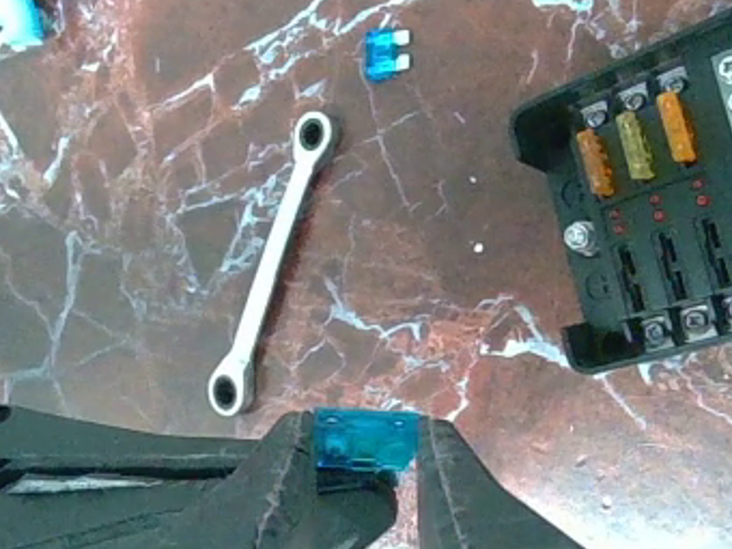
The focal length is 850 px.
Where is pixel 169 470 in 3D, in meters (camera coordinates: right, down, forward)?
(-0.036, 0.036, 0.154)

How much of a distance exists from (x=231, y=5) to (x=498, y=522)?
33.2cm

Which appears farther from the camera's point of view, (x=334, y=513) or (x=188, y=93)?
(x=188, y=93)

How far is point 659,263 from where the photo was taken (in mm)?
238

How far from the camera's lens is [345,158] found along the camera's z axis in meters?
0.341

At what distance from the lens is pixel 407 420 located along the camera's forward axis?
14.1cm

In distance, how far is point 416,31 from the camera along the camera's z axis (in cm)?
32.1

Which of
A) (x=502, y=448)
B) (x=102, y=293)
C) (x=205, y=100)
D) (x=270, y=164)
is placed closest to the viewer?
(x=502, y=448)

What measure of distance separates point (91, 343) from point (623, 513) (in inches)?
11.41

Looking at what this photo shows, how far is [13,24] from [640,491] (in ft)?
1.270

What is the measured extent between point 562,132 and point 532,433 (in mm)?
101

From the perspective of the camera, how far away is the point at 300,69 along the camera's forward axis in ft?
1.170

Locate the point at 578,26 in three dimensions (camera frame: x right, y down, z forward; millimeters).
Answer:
(70, -81, 282)

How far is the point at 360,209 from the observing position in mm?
336

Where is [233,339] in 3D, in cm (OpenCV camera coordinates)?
(-5.9, 2.9, 37.8)

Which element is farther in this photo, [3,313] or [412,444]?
[3,313]

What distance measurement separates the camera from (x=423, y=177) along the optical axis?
12.52 inches

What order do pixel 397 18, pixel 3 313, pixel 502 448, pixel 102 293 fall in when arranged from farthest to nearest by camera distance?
pixel 3 313
pixel 102 293
pixel 397 18
pixel 502 448

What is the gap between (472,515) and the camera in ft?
0.312

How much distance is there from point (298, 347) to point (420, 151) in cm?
9.7

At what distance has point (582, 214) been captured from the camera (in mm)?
265

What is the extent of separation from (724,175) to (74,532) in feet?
0.604

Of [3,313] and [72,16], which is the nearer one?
[72,16]
